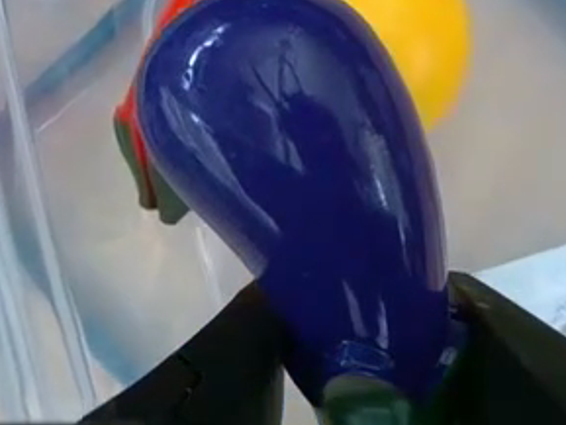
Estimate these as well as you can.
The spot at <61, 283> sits 17.4 cm from the camera.
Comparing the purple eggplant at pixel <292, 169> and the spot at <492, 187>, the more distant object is the spot at <492, 187>.
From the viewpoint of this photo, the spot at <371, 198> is 8.3 cm away.
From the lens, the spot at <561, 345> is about 7.6 cm away.
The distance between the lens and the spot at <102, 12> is 17.7 cm.
